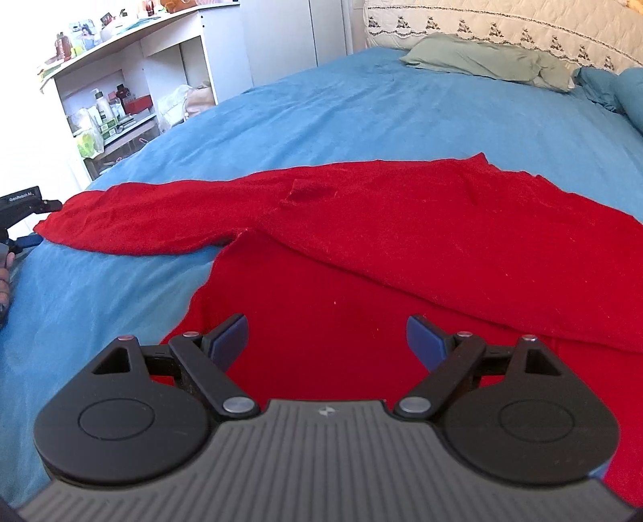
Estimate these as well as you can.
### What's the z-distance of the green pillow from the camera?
78.7 centimeters

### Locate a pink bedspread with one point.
I can't spot any pink bedspread.

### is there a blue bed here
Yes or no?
Yes

